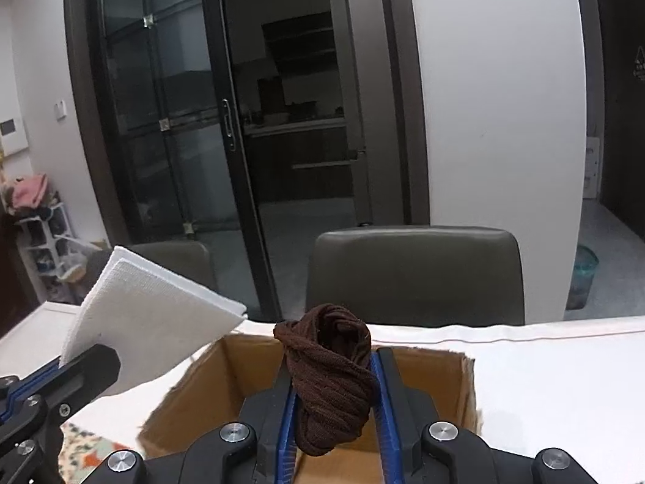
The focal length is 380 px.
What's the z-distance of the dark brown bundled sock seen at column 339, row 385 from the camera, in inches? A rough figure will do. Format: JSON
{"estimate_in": 4}

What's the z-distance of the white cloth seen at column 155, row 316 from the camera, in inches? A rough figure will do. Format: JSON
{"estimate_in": 6}

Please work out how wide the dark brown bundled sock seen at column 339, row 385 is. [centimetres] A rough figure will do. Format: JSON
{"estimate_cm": 2}

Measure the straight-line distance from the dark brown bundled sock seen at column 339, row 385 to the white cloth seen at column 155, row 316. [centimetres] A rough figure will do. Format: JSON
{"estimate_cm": 9}

